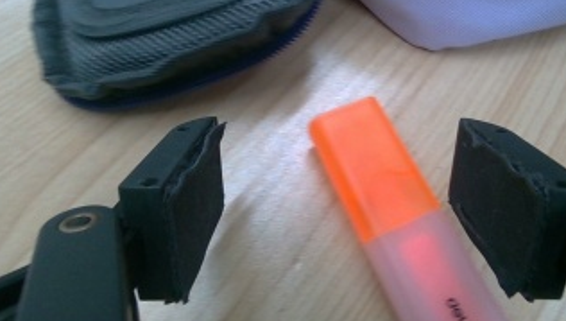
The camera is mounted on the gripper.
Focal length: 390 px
Quick one: depth of the surface at (115, 153), in m?
Answer: 0.132 m
Can you tell me which is farther away, the surface at (341, 27) or the surface at (296, 180)?
Answer: The surface at (341, 27)
Depth estimate for the surface at (43, 300), please. In m, please.
Answer: 0.056 m
Quick one: depth of the surface at (58, 158), in m?
Answer: 0.132 m
